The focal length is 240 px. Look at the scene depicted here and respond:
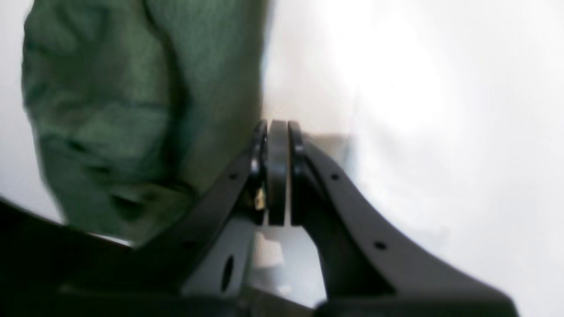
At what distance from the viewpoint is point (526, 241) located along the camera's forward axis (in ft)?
0.522

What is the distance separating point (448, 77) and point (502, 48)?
3.1cm

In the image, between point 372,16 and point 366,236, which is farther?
point 372,16

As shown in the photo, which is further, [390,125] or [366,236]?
[390,125]

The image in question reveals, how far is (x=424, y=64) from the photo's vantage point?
0.488ft

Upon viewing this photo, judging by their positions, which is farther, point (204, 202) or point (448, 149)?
point (448, 149)

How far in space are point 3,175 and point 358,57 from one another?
0.386 meters

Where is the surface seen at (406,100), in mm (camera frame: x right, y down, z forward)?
(80, -38, 155)

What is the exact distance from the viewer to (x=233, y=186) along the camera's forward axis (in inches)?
3.08

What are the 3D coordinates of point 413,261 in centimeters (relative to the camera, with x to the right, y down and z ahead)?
(2.9, 2.2, 5.2)

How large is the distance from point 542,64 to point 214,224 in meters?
0.196

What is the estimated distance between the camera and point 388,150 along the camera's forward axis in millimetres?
165

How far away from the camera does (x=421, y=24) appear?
5.69 inches

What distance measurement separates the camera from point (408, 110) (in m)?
0.156

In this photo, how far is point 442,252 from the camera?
174 mm

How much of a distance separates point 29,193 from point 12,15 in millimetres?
177

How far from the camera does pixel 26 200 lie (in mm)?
265

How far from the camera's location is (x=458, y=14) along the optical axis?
0.139 metres

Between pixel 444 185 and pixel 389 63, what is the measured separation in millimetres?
89

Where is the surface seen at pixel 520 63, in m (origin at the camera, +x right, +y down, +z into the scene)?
(0.138, -0.056, 0.138)

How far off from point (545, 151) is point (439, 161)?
5.9cm
